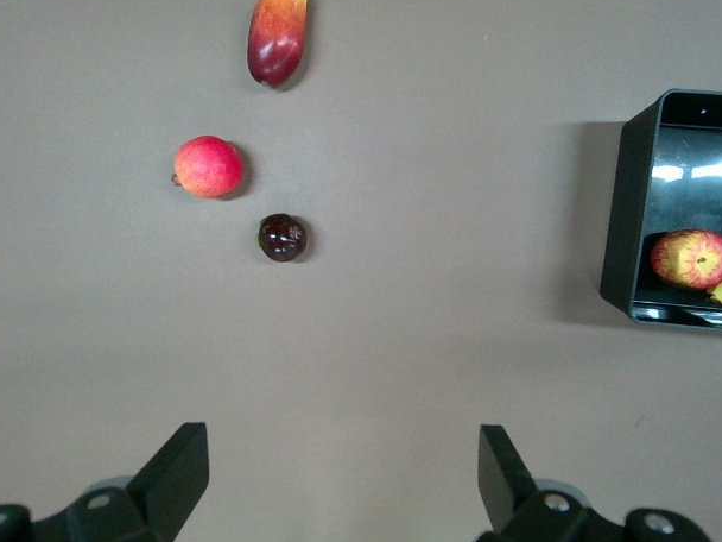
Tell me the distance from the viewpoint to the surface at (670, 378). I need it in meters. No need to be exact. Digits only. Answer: 0.58
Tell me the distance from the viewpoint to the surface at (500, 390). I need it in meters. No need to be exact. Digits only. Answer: 0.61
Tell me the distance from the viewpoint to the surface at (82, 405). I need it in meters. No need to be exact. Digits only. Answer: 0.67
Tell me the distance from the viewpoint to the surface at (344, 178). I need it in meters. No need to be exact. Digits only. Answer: 0.60
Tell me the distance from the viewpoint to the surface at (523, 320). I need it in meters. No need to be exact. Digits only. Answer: 0.59
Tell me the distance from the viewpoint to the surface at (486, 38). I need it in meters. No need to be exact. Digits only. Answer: 0.56
